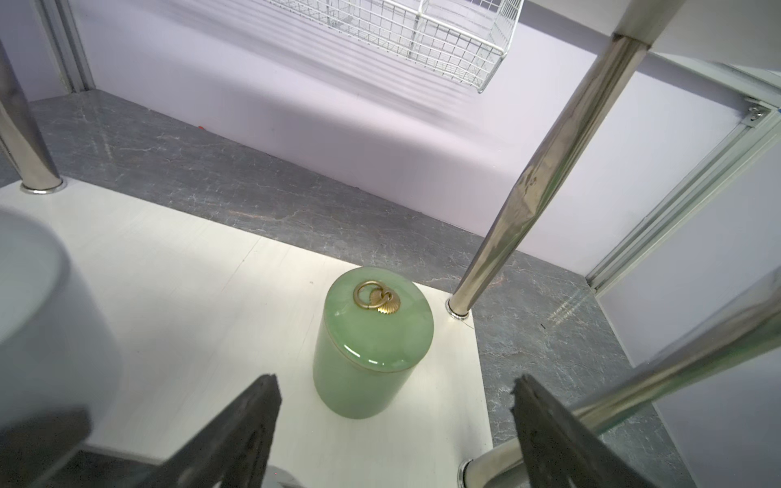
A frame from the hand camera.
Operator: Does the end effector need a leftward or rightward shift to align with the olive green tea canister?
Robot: The olive green tea canister is positioned to the gripper's left.
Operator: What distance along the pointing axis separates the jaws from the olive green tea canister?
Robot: Along the gripper's pointing direction, the olive green tea canister lies ahead of the fingertips by 6.5 centimetres.
